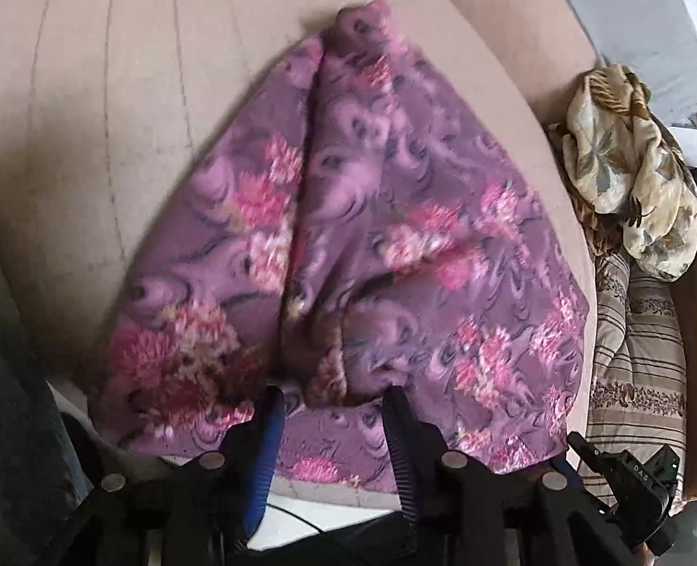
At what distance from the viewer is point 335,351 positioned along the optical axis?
0.393ft

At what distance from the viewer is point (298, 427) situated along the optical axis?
132 millimetres

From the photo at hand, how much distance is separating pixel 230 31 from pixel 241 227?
116 millimetres

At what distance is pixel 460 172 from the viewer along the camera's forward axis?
185mm

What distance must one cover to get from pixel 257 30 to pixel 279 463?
0.724 ft

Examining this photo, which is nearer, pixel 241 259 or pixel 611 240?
pixel 241 259

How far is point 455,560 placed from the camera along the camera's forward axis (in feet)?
0.14

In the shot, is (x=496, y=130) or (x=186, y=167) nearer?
(x=186, y=167)

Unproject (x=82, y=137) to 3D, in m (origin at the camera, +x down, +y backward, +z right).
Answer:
(-0.056, -0.087, -0.096)

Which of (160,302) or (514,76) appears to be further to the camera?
(514,76)

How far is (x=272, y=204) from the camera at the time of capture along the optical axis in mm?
123

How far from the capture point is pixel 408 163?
0.529 ft

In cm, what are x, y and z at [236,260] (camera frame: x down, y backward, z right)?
(-0.8, -11.4, -3.9)

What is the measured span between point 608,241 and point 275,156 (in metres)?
0.81

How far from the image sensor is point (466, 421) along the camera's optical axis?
6.77 inches

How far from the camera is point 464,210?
7.08 inches

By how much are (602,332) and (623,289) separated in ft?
0.53
